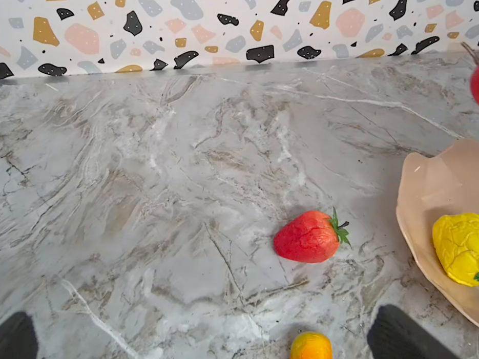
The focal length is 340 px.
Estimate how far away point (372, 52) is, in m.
0.713
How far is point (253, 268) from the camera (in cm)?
41.0
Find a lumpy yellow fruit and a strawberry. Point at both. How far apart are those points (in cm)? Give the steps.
Lumpy yellow fruit: pixel (471, 248), depth ≈ 36.3 cm
Strawberry: pixel (308, 237), depth ≈ 39.3 cm
Difference in the image plane ≈ 16.4 cm
Depth difference = 39.3 - 36.3 = 3.0 cm
Straight-line distance = √(difference in the image plane² + depth difference²) = √(16.4² + 3.0²) = 16.7 cm
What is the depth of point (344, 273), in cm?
40.7
